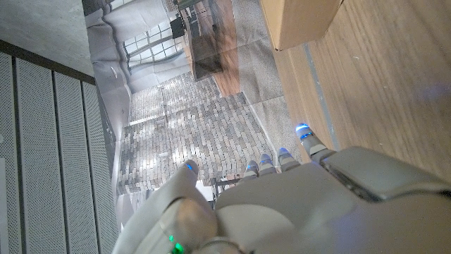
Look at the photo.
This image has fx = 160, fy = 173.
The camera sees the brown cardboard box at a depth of 172 mm.
